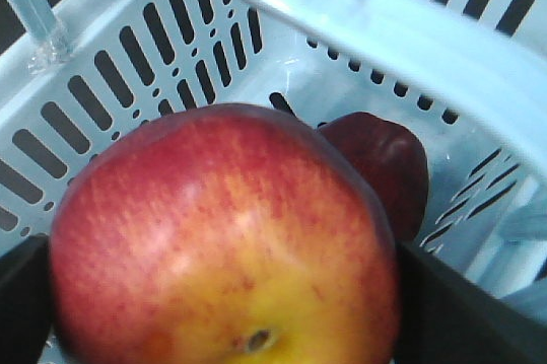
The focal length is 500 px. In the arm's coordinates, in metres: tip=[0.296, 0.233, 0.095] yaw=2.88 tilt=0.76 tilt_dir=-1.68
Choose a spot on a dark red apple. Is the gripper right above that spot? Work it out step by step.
Dark red apple: pixel (385, 166)
Going straight down, the gripper lands at: (225, 276)
Offset right in the image ≈ 0.063 m
Offset up in the image ≈ 0.068 m
Image right, in the arm's axes = (cos(yaw), sin(yaw)) = (cos(2.88), sin(2.88)) = (-0.966, 0.259)
Image up, in the arm's axes = (-sin(yaw), cos(yaw)) = (-0.259, -0.966)
Move = offset right × image right + offset up × image up = 0.063 × (-0.966, 0.259) + 0.068 × (-0.259, -0.966) = (-0.078, -0.049) m
New position = tip + move = (0.296, 0.233) + (-0.078, -0.049) = (0.218, 0.184) m
Length of the move = √((-0.078)² + (-0.049)²) = 0.092 m
Lined up (within 0.02 m)? 0.092 ≥ 0.02, so no
